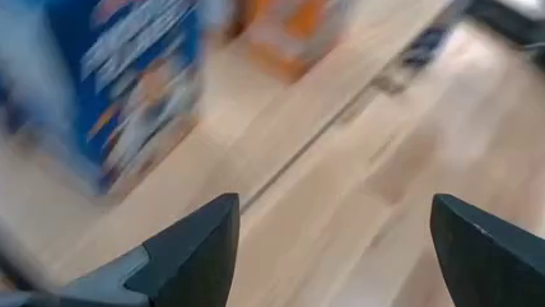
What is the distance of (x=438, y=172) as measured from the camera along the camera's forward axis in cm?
44.1

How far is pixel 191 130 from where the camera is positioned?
24.1 cm

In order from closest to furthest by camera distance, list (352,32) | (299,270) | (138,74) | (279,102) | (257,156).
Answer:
(138,74)
(257,156)
(279,102)
(352,32)
(299,270)

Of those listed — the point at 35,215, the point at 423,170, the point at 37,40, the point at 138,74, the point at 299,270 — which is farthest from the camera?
the point at 423,170

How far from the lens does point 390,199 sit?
413mm

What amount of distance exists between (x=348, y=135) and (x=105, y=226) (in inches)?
11.81

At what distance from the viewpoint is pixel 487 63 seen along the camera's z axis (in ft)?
1.83

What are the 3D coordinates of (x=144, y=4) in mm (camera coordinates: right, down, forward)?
(-45, -52, 147)

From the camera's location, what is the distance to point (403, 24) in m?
0.33

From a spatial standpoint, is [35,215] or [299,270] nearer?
[35,215]

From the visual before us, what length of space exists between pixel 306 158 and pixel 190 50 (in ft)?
0.83

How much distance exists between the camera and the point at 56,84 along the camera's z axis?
13.8 centimetres

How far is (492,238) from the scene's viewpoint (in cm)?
7.6

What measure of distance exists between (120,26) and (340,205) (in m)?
0.30

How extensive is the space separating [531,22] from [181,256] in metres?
0.72

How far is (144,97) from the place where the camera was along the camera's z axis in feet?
0.58

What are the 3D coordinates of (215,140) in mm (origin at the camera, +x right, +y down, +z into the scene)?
(-32, -7, 243)

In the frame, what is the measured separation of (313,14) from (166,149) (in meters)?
0.11

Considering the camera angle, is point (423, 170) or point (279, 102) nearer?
point (279, 102)

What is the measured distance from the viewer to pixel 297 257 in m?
0.37

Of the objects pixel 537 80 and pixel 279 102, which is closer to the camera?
pixel 279 102

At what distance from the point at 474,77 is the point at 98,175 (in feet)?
1.68

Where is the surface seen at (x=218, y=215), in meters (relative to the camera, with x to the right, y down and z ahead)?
(-0.012, 0.013, 0.091)
